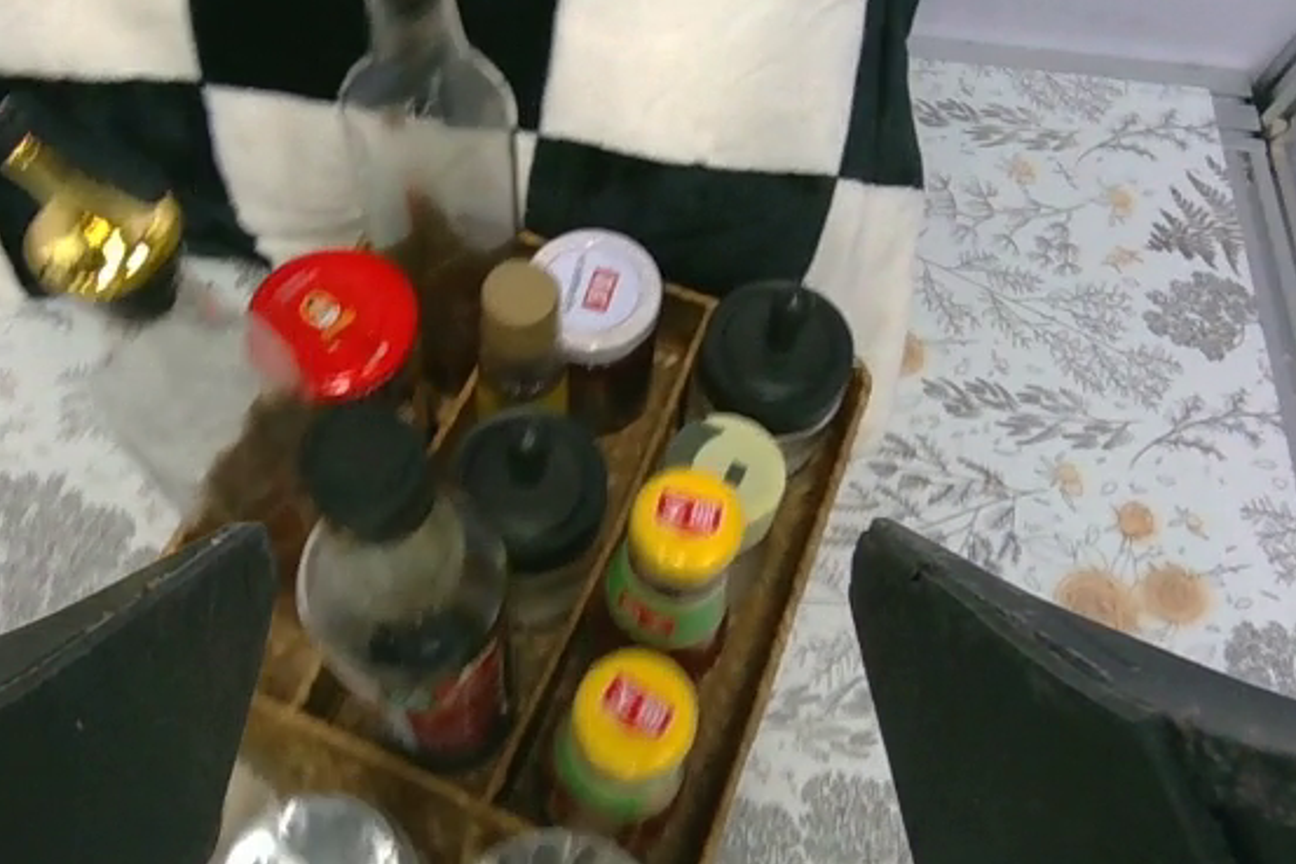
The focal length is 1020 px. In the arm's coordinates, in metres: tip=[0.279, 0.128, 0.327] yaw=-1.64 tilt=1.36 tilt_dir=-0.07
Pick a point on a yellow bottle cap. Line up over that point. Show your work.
Yellow bottle cap: at (638, 696)
Going straight down, the gripper lands at: (556, 743)
Gap right in the picture ≈ 0.022 m
Gap up in the picture ≈ 0.006 m
Picture right, in the arm's axes = (cos(yaw), sin(yaw)) = (cos(-1.64), sin(-1.64)) = (-0.069, -0.998)
Picture up, in the arm's axes = (-sin(yaw), cos(yaw)) = (0.998, -0.069)
Move = gap right · picture right + gap up · picture up = 0.022 · (-0.069, -0.998) + 0.006 · (0.998, -0.069) = (0.004, -0.022) m
Target = tip + move = (0.279, 0.128) + (0.004, -0.022) = (0.283, 0.106) m
Distance to move = √(0.004² + (-0.022)²) = 0.022 m
Lined up to begin with (within 0.02 m)? 0.022 ≥ 0.02, so no
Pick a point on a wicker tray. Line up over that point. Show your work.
Wicker tray: at (460, 813)
Going straight down, the gripper lands at: (556, 743)
Gap right in the picture ≈ -0.038 m
Gap up in the picture ≈ -0.007 m
Picture right, in the arm's axes = (cos(yaw), sin(yaw)) = (cos(-1.64), sin(-1.64)) = (-0.069, -0.998)
Picture up, in the arm's axes = (-sin(yaw), cos(yaw)) = (0.998, -0.069)
Move = gap right · picture right + gap up · picture up = -0.038 · (-0.069, -0.998) + (-0.007) · (0.998, -0.069) = (-0.004, 0.038) m
Target = tip + move = (0.279, 0.128) + (-0.004, 0.038) = (0.275, 0.166) m
Distance to move = √((-0.004)² + 0.038²) = 0.038 m
Lined up to begin with (within 0.02 m)? 0.038 ≥ 0.02, so no
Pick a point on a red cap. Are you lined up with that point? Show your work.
Red cap: at (336, 298)
Going straight down, the gripper lands at: (556, 743)
Gap right in the picture ≈ -0.085 m
Gap up in the picture ≈ 0.168 m
Picture right, in the arm's axes = (cos(yaw), sin(yaw)) = (cos(-1.64), sin(-1.64)) = (-0.069, -0.998)
Picture up, in the arm's axes = (-sin(yaw), cos(yaw)) = (0.998, -0.069)
Move = gap right · picture right + gap up · picture up = -0.085 · (-0.069, -0.998) + 0.168 · (0.998, -0.069) = (0.174, 0.073) m
Target = tip + move = (0.279, 0.128) + (0.174, 0.073) = (0.453, 0.201) m
Distance to move = √(0.174² + 0.073²) = 0.189 m
Lined up (within 0.02 m)? 0.189 ≥ 0.02, so no
